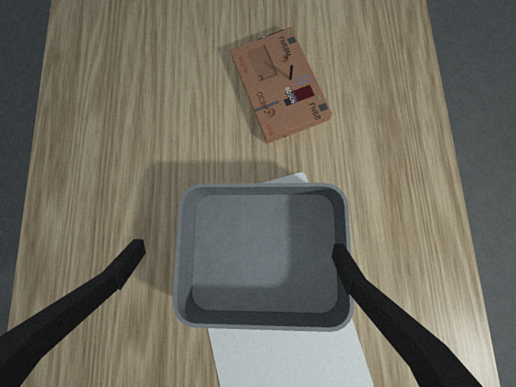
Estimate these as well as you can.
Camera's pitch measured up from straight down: 11°
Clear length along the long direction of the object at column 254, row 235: 23.0 cm
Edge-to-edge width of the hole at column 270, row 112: 1.8 cm
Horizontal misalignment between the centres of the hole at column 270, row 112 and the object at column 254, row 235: 23.4 cm
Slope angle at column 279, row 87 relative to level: 0°
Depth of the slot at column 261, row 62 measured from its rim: 0.4 cm
